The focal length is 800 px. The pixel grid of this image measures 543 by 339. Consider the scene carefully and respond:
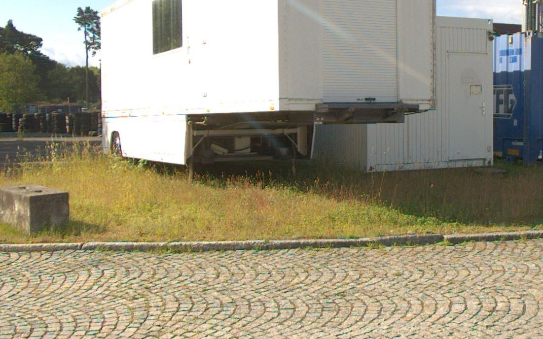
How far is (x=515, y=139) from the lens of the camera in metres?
16.7

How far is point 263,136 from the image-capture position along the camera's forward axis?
14.8 m

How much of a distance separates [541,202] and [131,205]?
5.85m

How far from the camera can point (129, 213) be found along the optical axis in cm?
1109

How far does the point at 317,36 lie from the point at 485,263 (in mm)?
3875

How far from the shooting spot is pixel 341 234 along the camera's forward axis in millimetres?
9337

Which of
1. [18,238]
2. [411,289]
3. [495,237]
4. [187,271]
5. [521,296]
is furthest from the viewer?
[18,238]

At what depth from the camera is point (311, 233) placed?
936 centimetres

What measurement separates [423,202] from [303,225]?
5.69ft

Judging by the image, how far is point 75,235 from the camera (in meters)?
9.67

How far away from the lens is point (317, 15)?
10305 millimetres

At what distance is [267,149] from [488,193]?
4904mm

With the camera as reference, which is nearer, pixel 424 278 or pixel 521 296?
pixel 521 296

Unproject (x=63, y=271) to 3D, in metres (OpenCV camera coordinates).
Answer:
(-2.05, 0.96, 8.20)

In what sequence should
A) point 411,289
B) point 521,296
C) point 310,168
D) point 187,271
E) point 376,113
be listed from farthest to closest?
point 310,168
point 376,113
point 187,271
point 411,289
point 521,296

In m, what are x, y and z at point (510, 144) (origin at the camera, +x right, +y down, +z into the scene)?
(5.15, -0.50, 16.86)

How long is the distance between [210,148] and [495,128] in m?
6.62

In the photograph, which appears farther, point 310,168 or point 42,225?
point 310,168

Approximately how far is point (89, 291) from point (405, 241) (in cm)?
365

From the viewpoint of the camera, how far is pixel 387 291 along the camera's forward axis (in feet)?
22.4

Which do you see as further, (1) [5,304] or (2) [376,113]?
(2) [376,113]

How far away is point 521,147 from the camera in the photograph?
16.6 metres

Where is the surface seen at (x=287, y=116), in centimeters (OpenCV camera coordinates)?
(23, -71, 1123)
